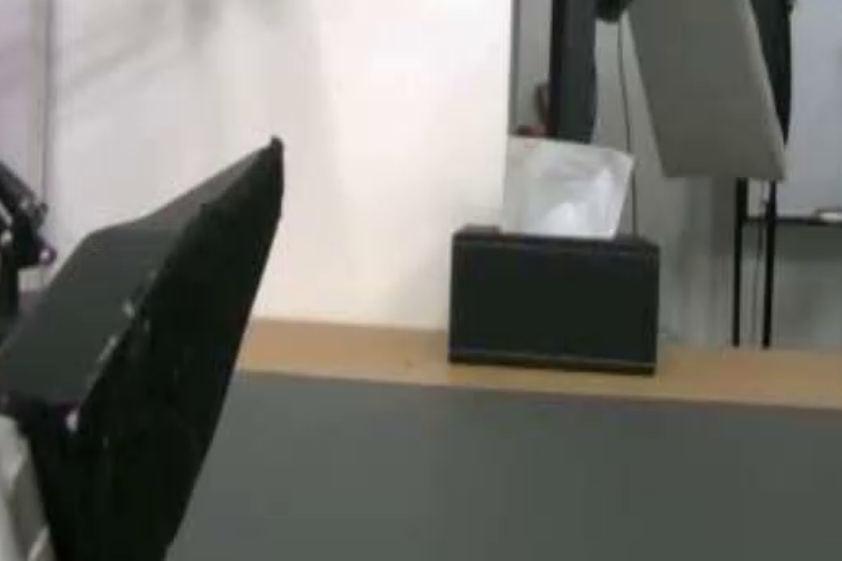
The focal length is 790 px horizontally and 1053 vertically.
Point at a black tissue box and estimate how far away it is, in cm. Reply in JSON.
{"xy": [538, 301], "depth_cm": 75.4}
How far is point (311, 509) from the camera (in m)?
0.422
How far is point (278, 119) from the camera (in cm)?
92.4
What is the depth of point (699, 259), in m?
3.176
